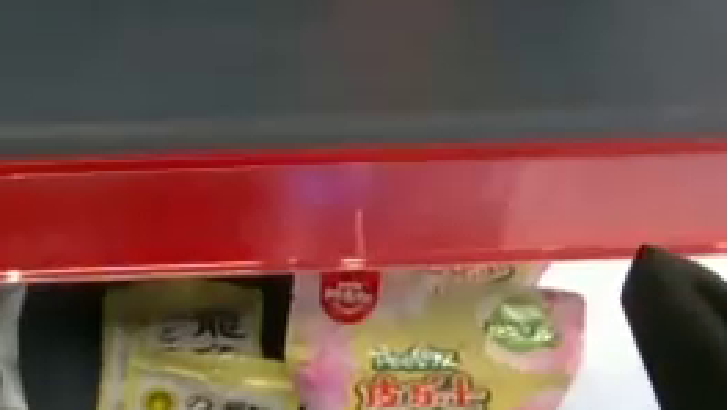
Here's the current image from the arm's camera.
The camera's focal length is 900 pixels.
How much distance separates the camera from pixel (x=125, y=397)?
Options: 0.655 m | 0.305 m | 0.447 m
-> 0.655 m
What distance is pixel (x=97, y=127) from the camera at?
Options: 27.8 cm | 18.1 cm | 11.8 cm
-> 27.8 cm
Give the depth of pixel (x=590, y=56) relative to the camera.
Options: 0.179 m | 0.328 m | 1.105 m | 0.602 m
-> 0.328 m
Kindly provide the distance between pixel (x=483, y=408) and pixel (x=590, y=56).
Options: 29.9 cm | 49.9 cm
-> 29.9 cm
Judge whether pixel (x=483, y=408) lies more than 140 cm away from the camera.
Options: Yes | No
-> No
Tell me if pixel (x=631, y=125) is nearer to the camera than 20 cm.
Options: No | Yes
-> No
